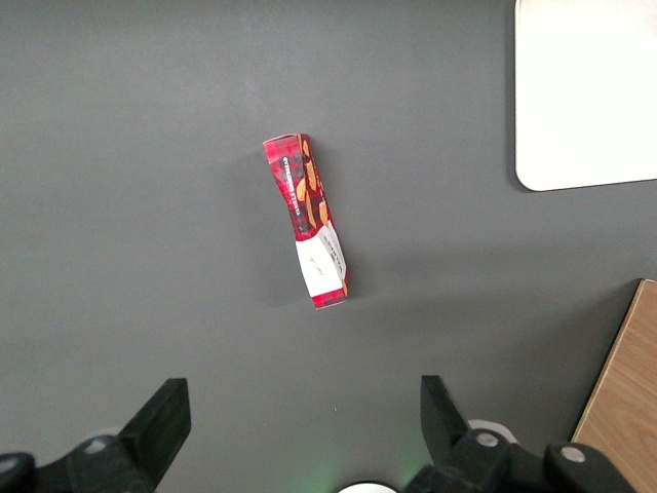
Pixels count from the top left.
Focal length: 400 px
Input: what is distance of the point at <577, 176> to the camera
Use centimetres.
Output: It's roughly 54.6 centimetres from the lens.
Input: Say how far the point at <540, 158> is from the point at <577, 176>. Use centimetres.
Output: Best guess: 5.8 centimetres.
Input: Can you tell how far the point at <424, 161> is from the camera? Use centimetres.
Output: Approximately 55.0 centimetres.
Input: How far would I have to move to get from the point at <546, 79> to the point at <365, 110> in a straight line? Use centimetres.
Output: Just about 23.9 centimetres.
